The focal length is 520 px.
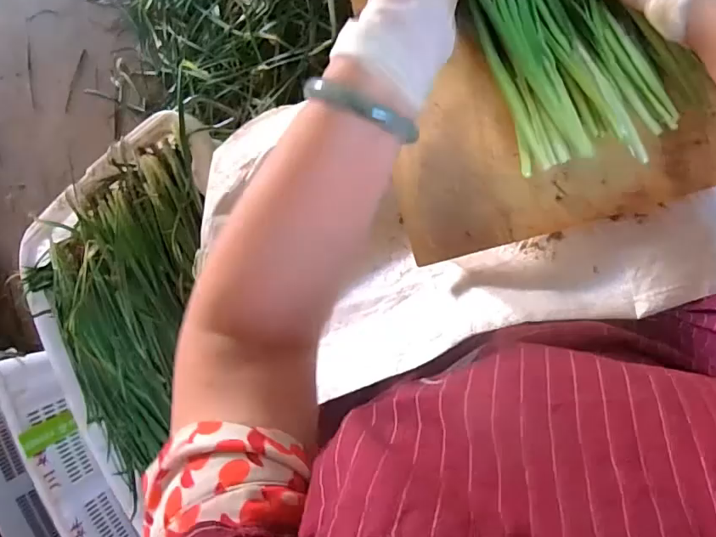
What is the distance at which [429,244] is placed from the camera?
35.5 cm

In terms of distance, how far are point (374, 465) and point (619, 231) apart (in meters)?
0.247

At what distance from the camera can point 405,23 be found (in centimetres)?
24.9

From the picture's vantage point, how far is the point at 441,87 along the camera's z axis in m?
0.336

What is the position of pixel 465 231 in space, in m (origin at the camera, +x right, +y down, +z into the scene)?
(0.072, -0.025, 0.344)

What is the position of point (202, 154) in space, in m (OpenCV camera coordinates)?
(-0.190, -0.126, 0.591)

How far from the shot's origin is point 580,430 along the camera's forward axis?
191 mm

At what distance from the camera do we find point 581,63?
0.872 feet

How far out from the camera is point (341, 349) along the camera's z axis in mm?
403

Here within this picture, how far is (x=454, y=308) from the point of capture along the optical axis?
0.352 m

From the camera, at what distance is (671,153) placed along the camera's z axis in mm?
287

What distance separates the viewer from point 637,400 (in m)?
0.195

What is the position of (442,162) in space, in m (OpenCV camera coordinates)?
(0.056, -0.071, 0.343)
